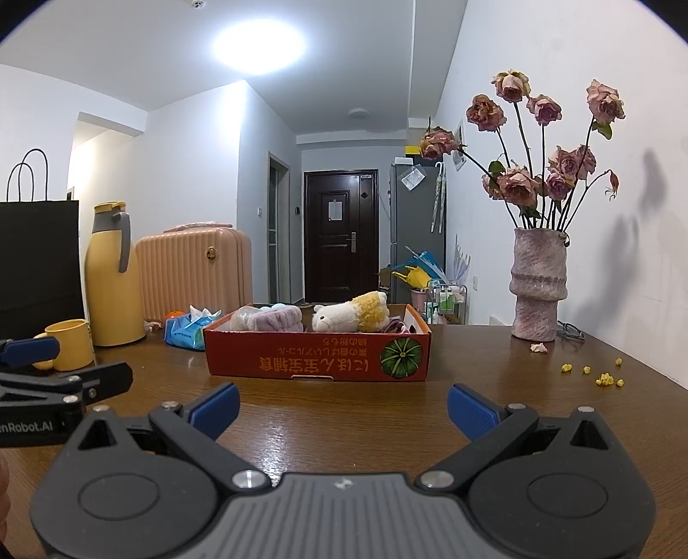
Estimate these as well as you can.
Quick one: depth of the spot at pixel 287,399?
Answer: 38.4 centimetres from the camera.
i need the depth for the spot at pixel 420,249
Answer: Approximately 308.2 centimetres.
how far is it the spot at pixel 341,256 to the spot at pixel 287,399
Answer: Around 459.8 centimetres, point to point.
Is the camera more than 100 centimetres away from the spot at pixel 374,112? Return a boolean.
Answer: true
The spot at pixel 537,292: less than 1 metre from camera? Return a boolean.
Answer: true
